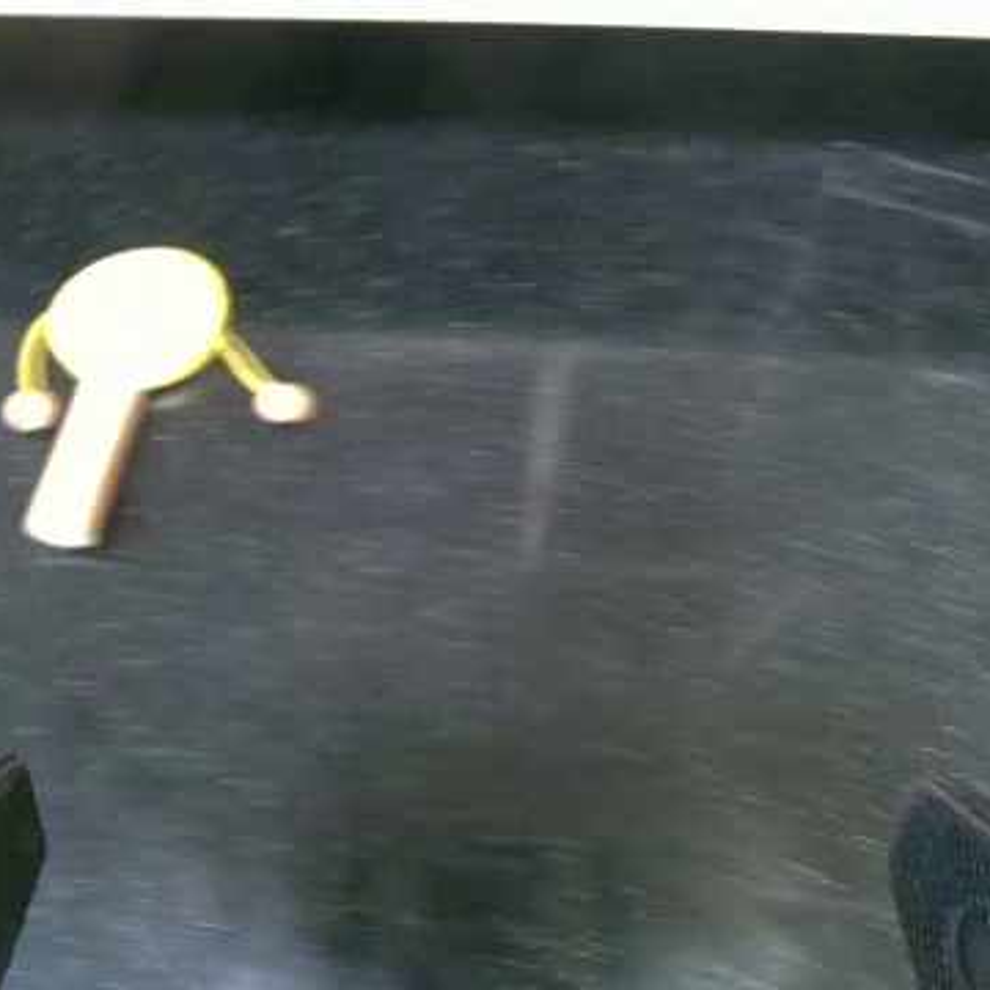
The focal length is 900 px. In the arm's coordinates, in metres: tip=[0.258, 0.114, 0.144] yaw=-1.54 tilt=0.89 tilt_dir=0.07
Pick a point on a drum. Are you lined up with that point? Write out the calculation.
Drum: at (127, 347)
Spot straight below the gripper: (490, 835)
Gap right in the picture ~ -0.110 m
Gap up in the picture ~ 0.134 m
Picture right, in the arm's axes = (cos(yaw), sin(yaw)) = (cos(-1.54), sin(-1.54)) = (0.031, -1.000)
Picture up, in the arm's axes = (-sin(yaw), cos(yaw)) = (1.000, 0.031)
Move = gap right * picture right + gap up * picture up = -0.110 * (0.031, -1.000) + 0.134 * (1.000, 0.031) = (0.131, 0.114) m
Target = tip + move = (0.258, 0.114) + (0.131, 0.114) = (0.389, 0.228) m
Distance to move = sqrt(0.131**2 + 0.114**2) = 0.174 m
Lined up (within 0.02 m)? 0.174 >= 0.02, so no
